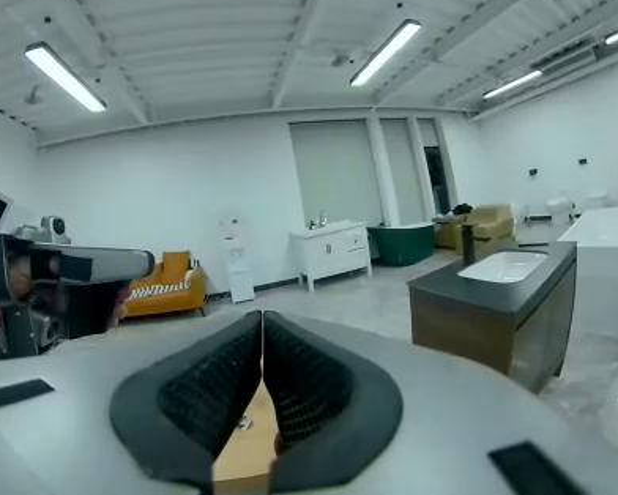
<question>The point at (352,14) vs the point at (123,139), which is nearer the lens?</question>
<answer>The point at (352,14).</answer>
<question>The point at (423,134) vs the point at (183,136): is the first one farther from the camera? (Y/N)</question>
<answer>Y.</answer>
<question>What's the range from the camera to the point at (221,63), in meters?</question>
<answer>2.03 m.</answer>
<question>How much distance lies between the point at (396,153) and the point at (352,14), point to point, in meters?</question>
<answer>3.06 m.</answer>
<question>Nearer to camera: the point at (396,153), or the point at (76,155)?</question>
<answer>The point at (76,155).</answer>
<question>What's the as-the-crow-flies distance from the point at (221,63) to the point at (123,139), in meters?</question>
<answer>1.93 m.</answer>
